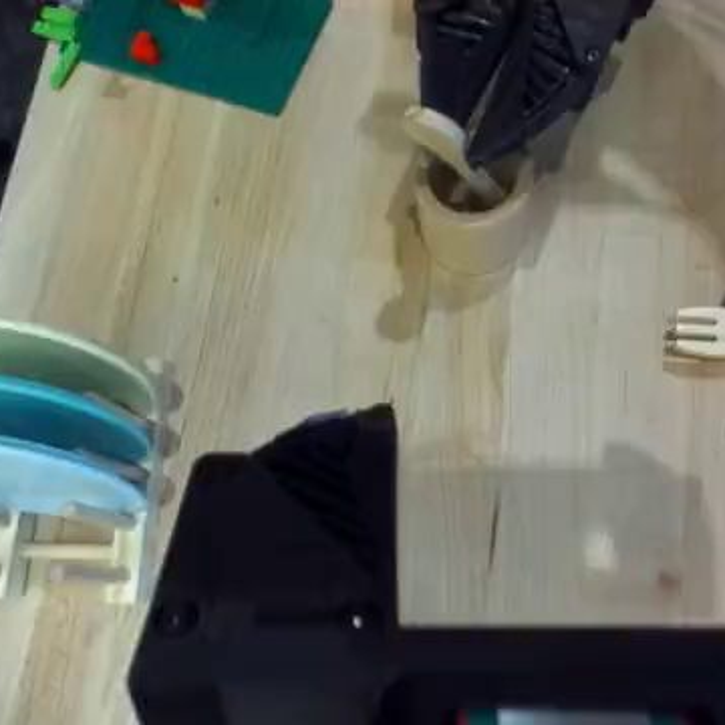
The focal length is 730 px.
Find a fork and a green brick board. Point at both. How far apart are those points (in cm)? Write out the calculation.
Fork: at (711, 331), depth ≈ 36.5 cm
Green brick board: at (232, 53), depth ≈ 46.0 cm
Offset in the image plane ≈ 31.6 cm
Depth offset = 46.0 - 36.5 = 9.5 cm
Total distance = √(offset in the image plane² + depth offset²) = √(31.6² + 9.5²) = 33.0 cm
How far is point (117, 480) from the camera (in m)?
0.31
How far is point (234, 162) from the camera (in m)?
0.44
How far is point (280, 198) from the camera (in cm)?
43.0
